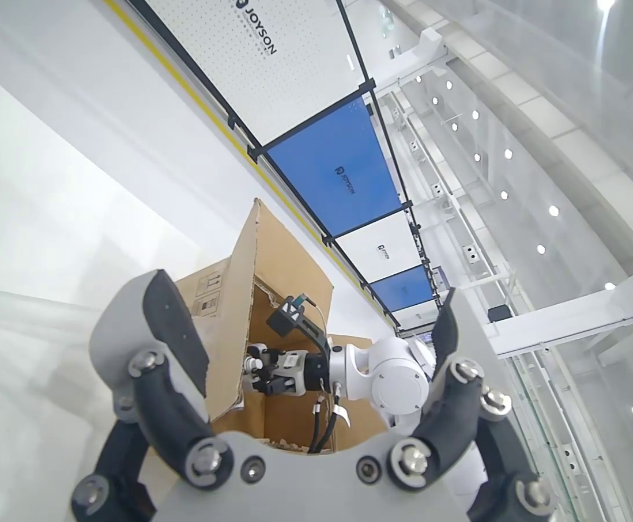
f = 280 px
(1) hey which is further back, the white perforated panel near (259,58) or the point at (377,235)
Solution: The point at (377,235) is further.
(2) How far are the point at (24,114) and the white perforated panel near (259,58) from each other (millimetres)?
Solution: Looks like 1902 millimetres.
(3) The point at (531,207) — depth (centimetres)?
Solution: 558.4 centimetres from the camera.
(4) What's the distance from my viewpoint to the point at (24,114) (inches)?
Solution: Roughly 13.9 inches.
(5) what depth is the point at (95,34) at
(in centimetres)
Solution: 130.0 centimetres or so.
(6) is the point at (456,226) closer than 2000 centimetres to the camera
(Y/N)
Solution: Y
